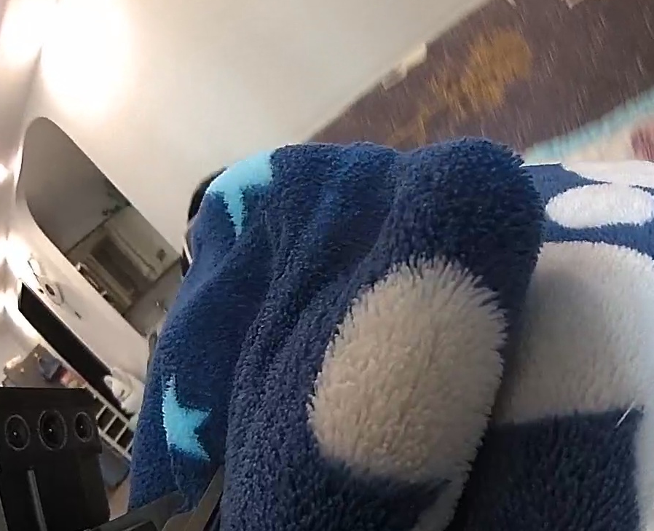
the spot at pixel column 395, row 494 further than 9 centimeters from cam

no

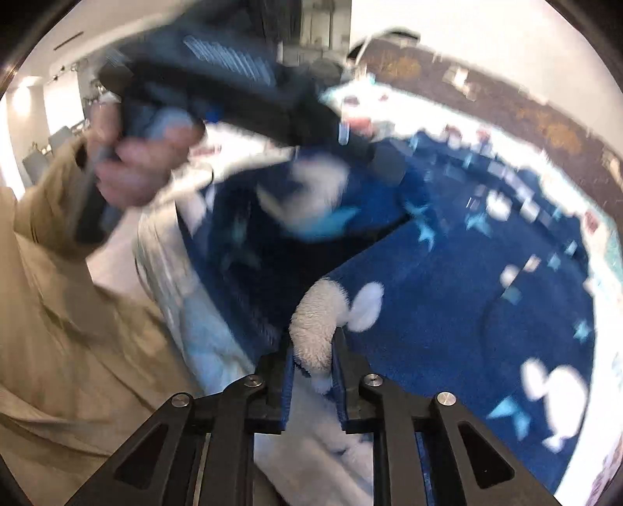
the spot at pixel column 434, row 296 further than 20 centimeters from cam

no

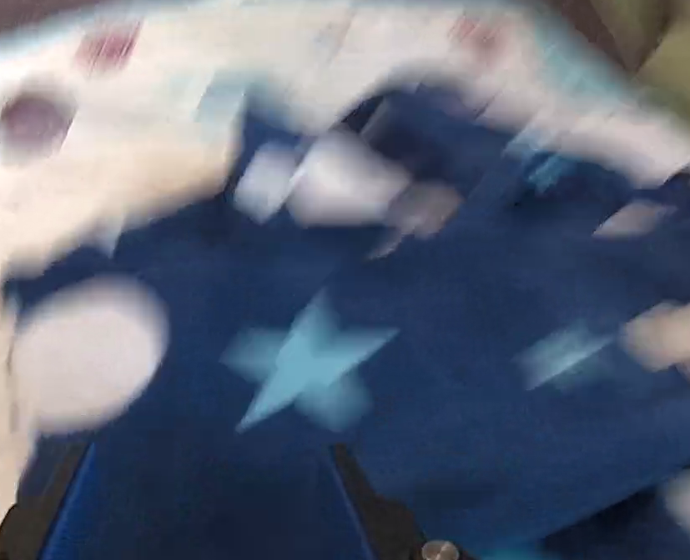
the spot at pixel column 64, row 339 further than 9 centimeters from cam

yes

